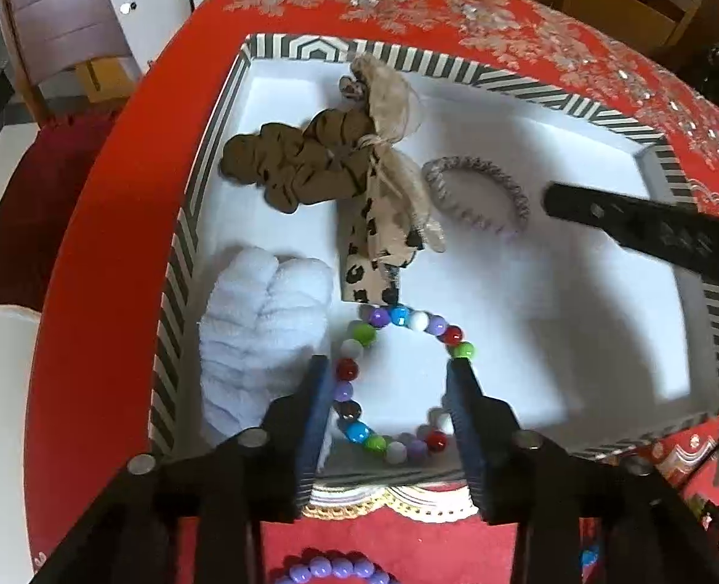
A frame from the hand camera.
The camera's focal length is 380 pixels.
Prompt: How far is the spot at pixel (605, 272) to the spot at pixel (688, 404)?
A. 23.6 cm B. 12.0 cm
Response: B

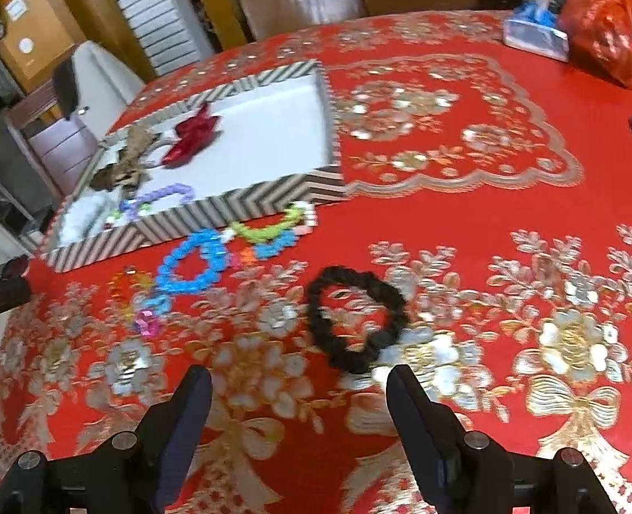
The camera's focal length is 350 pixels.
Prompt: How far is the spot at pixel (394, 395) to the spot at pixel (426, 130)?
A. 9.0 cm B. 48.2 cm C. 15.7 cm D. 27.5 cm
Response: D

